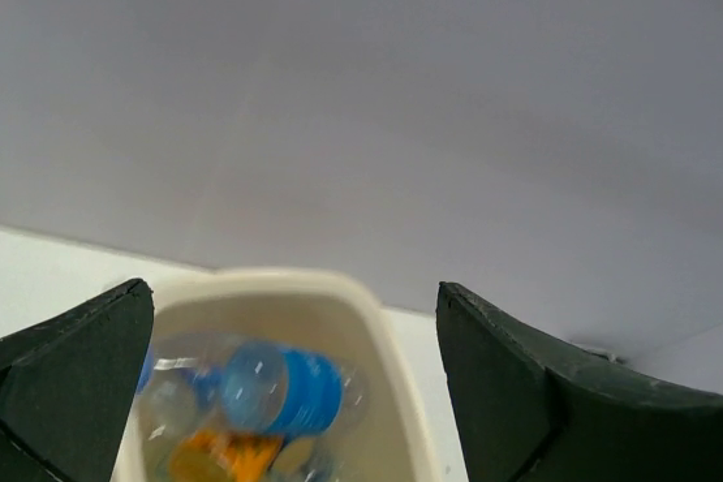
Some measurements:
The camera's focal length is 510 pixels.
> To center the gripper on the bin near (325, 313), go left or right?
right
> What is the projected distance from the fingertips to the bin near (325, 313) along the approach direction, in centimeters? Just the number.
12.7
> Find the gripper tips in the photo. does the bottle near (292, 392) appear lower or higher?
lower
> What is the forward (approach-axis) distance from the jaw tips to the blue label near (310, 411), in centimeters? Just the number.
4.6
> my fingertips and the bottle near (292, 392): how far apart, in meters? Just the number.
0.209
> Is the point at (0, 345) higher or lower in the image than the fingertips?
lower
